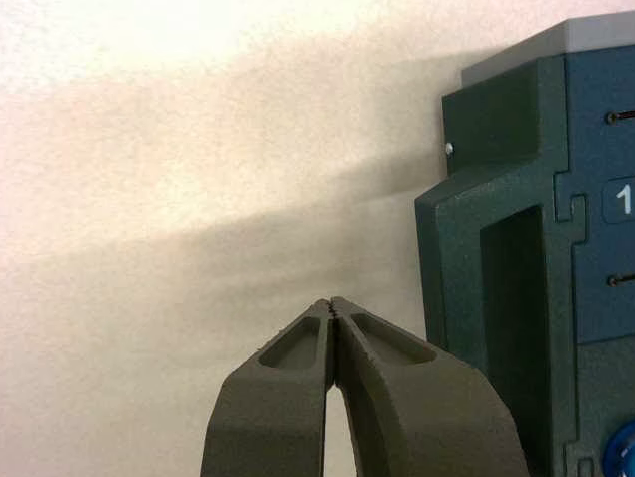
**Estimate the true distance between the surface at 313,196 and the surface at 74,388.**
16.1 cm

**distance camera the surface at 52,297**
21.5 cm

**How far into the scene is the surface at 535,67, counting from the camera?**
14.5 cm

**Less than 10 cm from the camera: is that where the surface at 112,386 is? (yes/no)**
No

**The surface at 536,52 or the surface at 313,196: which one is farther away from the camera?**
The surface at 313,196

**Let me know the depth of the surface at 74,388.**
22.3 cm

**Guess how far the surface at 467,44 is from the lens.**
22.7 cm

